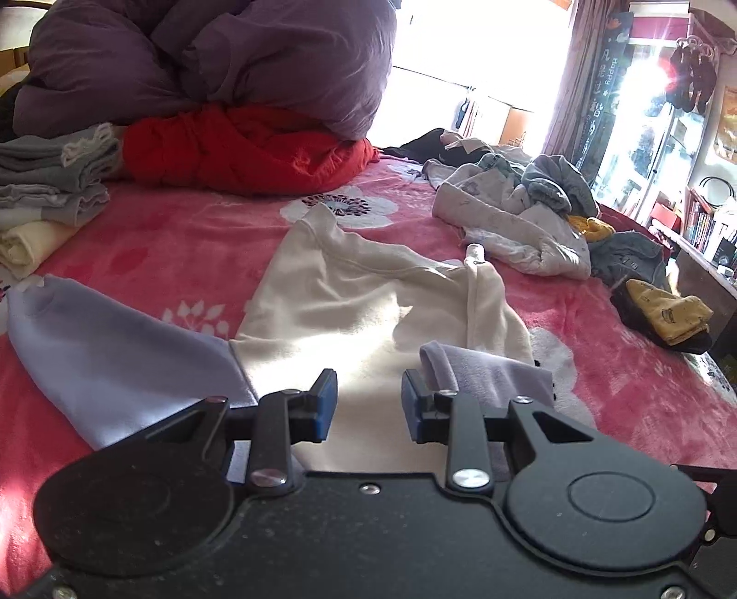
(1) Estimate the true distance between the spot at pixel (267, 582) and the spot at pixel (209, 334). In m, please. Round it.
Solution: 0.3 meters.
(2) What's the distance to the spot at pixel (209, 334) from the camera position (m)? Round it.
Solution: 0.3 meters.
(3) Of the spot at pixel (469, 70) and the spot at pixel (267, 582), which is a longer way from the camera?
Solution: The spot at pixel (469, 70).
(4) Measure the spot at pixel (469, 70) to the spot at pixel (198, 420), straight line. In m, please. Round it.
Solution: 3.7 meters.
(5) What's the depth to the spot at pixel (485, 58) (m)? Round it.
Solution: 2.7 meters.
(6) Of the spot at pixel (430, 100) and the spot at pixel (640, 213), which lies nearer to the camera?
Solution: The spot at pixel (640, 213).
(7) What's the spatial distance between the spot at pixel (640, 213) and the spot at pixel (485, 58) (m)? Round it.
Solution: 2.3 meters.
